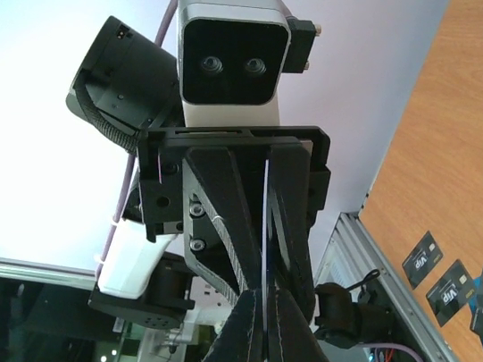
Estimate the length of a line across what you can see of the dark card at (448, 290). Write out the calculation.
Physical size ≈ 4.7 cm
Edges: (438, 281), (463, 305)
Size in pixels = √((463 - 438)² + (305 - 281)²) = 35 px
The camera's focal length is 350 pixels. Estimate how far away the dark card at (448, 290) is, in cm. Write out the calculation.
Distance = focal length × physical size / size in pixels = 350 × 4.7 / 35 = 47.0 cm
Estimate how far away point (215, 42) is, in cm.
13.3
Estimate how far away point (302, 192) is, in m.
0.151
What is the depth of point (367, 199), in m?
0.761
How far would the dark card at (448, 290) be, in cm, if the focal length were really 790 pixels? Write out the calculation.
Distance = focal length × physical size / size in pixels = 790 × 4.7 / 35 = 106.1 cm
